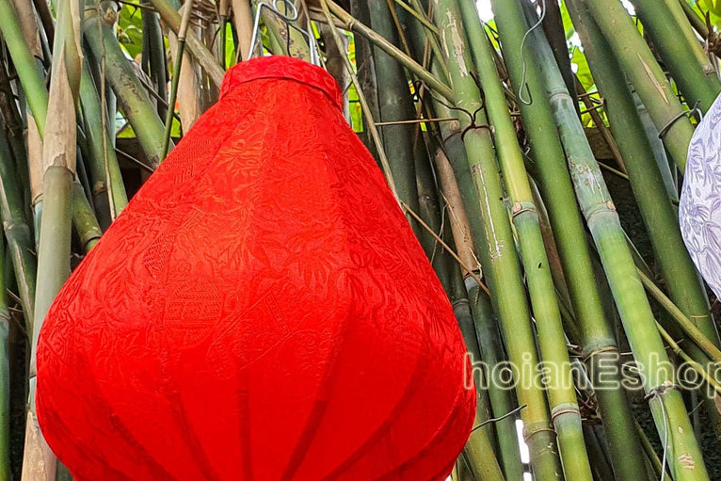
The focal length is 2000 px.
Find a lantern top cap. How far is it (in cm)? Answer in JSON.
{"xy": [282, 72], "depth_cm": 170.5}
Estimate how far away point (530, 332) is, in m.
1.987
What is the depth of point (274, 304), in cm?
151.0
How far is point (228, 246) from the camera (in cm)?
152.4
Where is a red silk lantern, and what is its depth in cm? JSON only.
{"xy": [255, 392], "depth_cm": 151.8}
